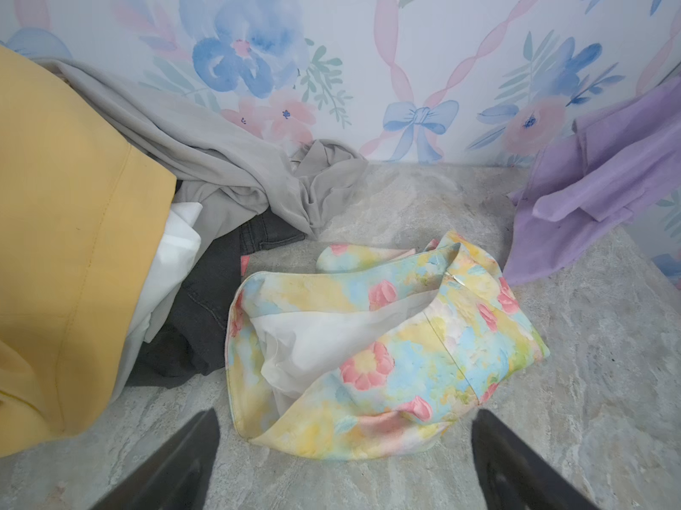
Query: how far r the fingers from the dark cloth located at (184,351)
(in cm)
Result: Approximately 23.5cm
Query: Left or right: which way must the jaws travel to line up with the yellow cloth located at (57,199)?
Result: Left
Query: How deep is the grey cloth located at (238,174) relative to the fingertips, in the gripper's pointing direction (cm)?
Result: Approximately 23.1cm
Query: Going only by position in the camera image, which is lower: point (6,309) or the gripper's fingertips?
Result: The gripper's fingertips
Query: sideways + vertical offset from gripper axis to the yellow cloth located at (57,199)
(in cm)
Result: Left: 18.6cm, up: 3.8cm
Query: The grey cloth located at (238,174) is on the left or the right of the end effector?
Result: Left
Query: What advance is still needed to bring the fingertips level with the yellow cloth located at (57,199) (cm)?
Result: Approximately 12.6cm
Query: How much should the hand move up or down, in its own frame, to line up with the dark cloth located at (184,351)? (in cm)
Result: Down: 10.6cm
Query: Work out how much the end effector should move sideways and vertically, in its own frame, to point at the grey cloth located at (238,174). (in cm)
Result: Left: 10.2cm, up: 3.3cm
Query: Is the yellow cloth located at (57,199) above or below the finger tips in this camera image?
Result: Above
